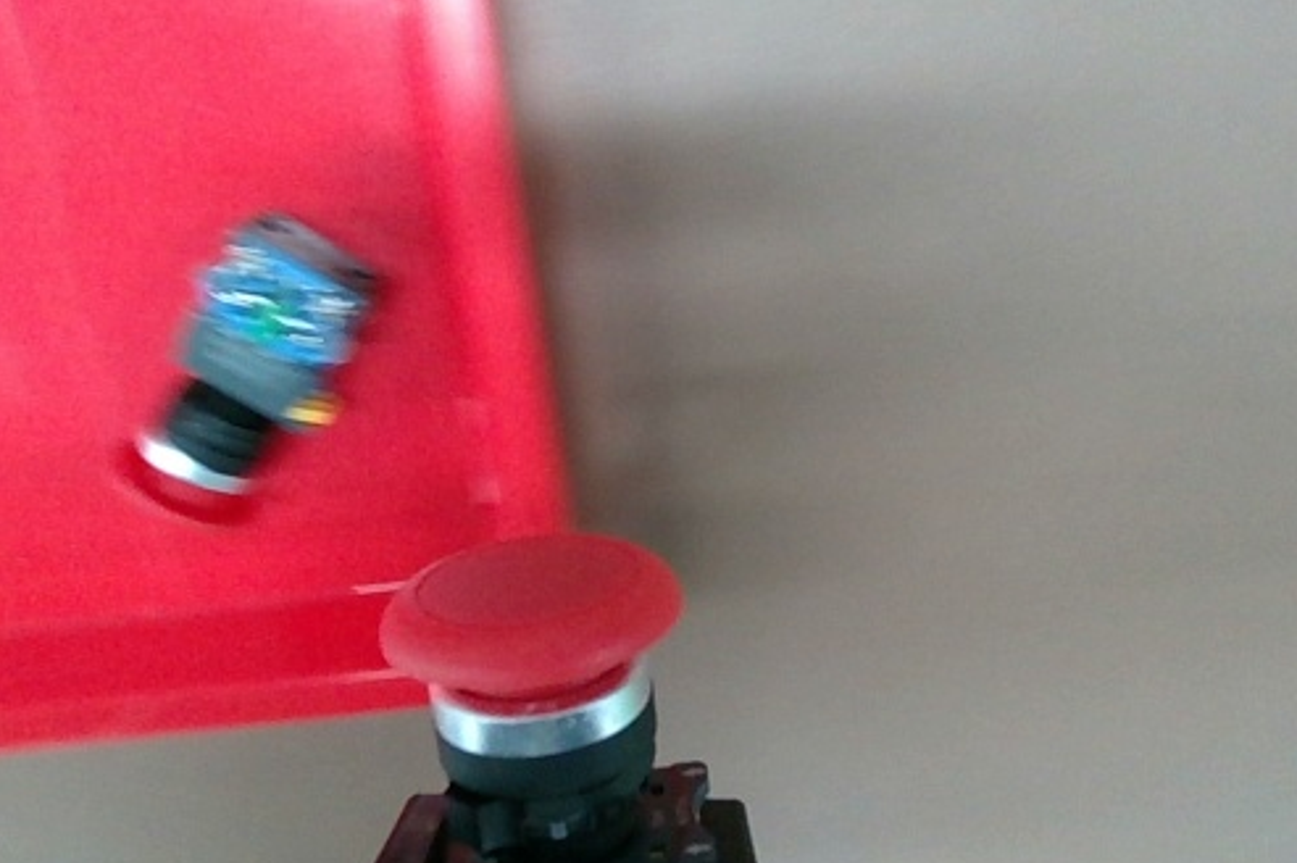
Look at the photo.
A grasp on the red-capped button requires a jaw opening of about 3.9 centimetres.
Of the red tray and the red-capped button, the one sitting further away is the red tray.
From the red tray at (82, 48) to the red-capped button at (532, 616) it is 20.3 centimetres.
